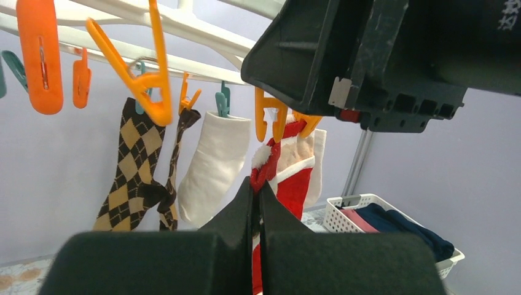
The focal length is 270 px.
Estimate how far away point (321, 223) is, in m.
0.802
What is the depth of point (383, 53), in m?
0.074
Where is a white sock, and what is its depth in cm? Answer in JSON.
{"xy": [217, 160], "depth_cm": 45.9}
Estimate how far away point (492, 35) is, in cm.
6.9
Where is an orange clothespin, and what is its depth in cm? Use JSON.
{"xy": [37, 27], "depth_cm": 13.0}
